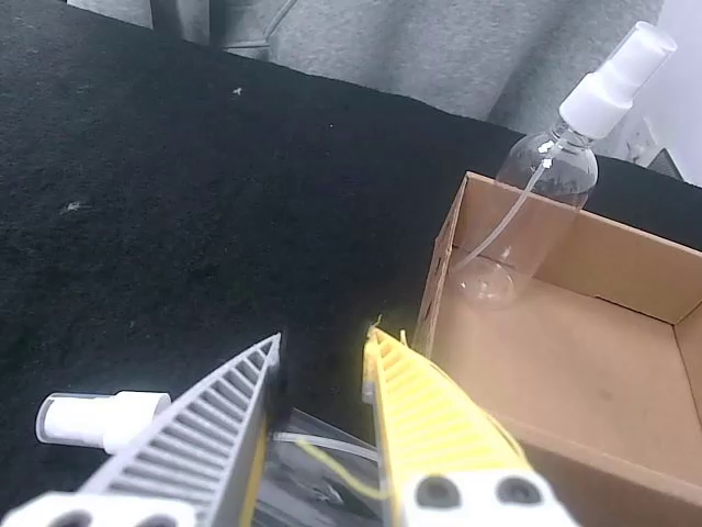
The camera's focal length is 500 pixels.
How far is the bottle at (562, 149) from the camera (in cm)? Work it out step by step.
Physical span ≈ 15.6 cm
Edges: (473, 303), (638, 22)
Apparent span = sqrt((638 - 473)^2 + (303 - 22)^2) = 326 px
Depth = focal length * physical span / apparent span = 500 * 15.6 / 326 = 23.9 cm
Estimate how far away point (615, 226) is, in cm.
27.3
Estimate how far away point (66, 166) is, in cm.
32.0
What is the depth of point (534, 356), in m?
0.269
